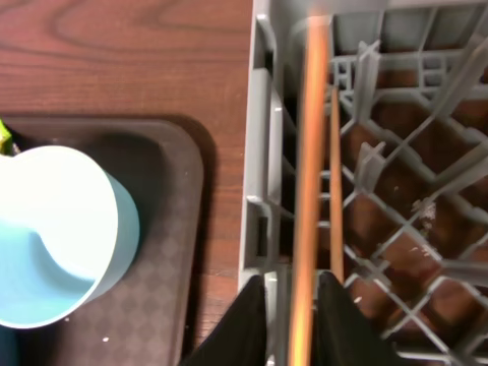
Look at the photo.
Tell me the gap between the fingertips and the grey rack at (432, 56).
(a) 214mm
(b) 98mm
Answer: a
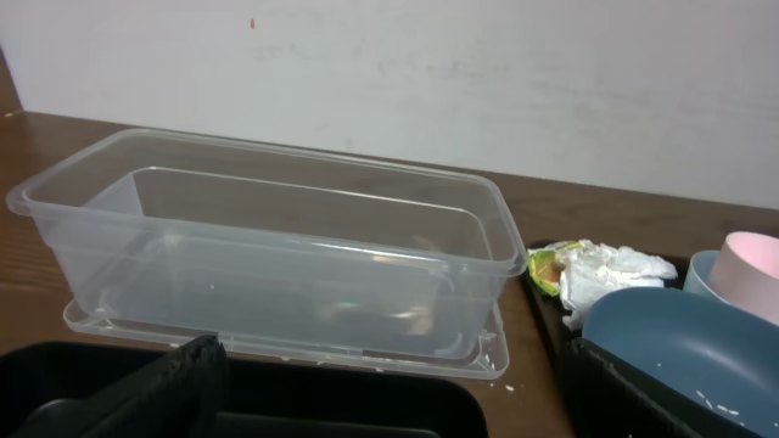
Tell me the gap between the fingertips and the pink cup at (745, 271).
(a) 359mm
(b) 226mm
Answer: a
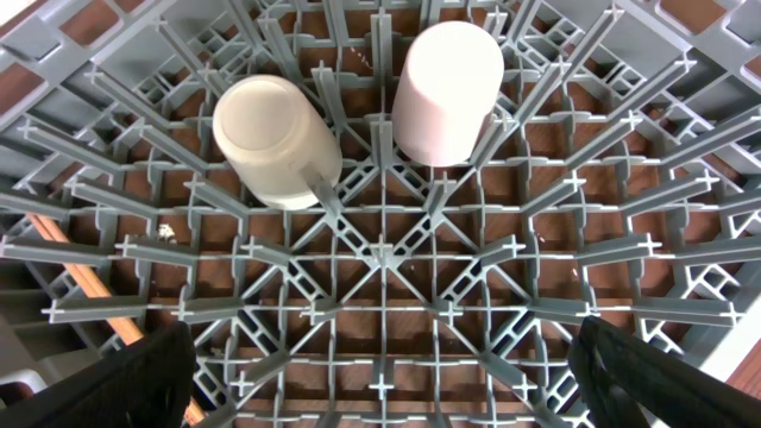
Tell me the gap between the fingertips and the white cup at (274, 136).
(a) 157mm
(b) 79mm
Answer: a
